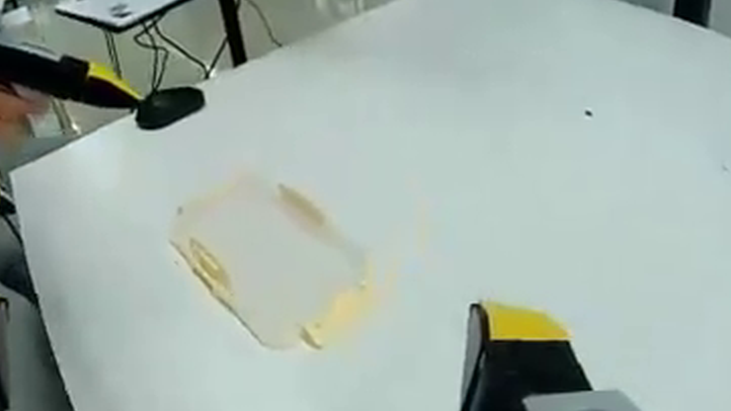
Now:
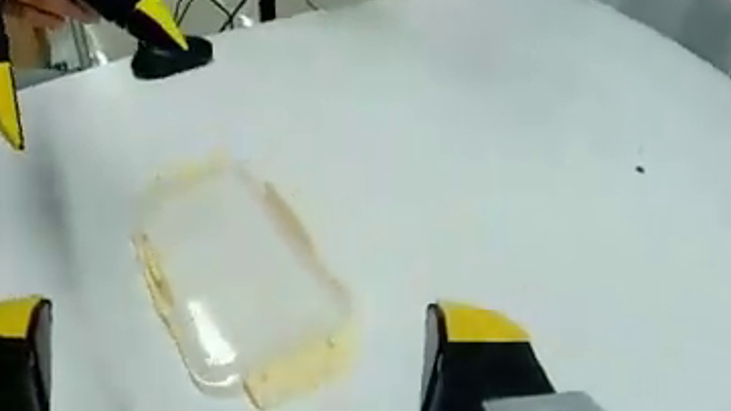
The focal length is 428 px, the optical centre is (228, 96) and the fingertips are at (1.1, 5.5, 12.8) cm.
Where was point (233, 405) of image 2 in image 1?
[294, 351]
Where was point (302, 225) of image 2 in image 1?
[316, 209]
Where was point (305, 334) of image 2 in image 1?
[338, 288]
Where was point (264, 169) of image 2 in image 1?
[275, 175]
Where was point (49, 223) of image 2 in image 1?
[102, 250]
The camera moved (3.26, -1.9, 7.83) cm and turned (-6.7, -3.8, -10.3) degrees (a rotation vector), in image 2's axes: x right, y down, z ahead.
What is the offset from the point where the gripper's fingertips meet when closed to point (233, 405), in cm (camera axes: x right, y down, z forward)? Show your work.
Same point in image 1: (294, 351)
Lens distortion: too large to triangulate
Depth ≈ 18.8 cm
Right of the camera ≈ 0.3 cm
Down from the camera ≈ 16.8 cm
Offset = (right, down, depth) - fingertips = (0.3, 16.8, 18.8) - (1.1, 5.5, 12.8) = (-0.8, 11.3, 6.0) cm
Between the fingers? no
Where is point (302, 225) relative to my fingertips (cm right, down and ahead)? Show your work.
Same point in image 1: (316, 209)
Lens distortion: small
With the camera's turn undone = (316, 209) rotated by (6.7, 3.8, 10.3) degrees = (326, 174)
Disparity in y = 174 - 225 = -51 px
Pixels from centre = 174 - 96 = 78 px
Depth = (focal length * move down - pixels from centre * move ahead) / disparity = (428 * (-1.9) - 78 * 7.83) / (-51) = (-813.2 - 610.74) / (-51) = -1423.94 / (-51) = 27.9 cm
Right of the camera ≈ 5.0 cm
Down from the camera ≈ 8.8 cm
Offset = (right, down, depth) - fingertips = (5.0, 8.8, 27.9) - (1.1, 5.5, 12.8) = (3.9, 3.3, 15.1) cm
Between the fingers? no
